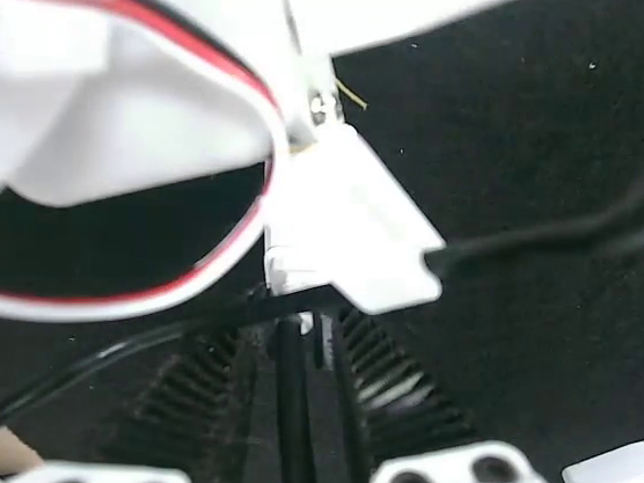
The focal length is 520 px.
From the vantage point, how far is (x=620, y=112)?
6.91 inches

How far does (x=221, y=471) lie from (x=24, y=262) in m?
0.133

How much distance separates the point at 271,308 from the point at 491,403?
0.140 metres

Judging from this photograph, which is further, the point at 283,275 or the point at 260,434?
the point at 260,434

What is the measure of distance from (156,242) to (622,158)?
0.538 ft

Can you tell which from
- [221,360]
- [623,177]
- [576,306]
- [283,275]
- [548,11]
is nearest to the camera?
[221,360]

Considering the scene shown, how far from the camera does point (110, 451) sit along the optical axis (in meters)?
0.082

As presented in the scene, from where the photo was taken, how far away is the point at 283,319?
12.8cm

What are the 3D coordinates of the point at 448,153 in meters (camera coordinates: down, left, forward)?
(-0.030, -0.043, 0.177)

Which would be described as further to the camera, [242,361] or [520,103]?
[520,103]

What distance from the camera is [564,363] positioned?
0.218 meters

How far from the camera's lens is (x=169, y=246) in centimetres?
18.3

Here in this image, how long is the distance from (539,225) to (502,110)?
46 millimetres

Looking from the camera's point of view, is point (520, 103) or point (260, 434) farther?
point (260, 434)

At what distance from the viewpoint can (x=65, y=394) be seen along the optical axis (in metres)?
0.206

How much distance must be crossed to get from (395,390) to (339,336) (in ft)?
0.069

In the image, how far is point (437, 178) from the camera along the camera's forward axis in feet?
0.591

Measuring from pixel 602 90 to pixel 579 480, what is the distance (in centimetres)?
17.2

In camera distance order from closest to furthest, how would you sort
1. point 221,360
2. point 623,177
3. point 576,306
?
point 221,360 → point 623,177 → point 576,306

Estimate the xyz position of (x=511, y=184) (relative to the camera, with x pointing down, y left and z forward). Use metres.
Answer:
(-0.020, -0.066, 0.183)

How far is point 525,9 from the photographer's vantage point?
0.159 metres

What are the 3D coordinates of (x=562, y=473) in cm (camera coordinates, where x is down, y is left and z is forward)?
(10.7, -11.1, 24.5)

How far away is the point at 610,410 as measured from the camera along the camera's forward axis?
0.760ft
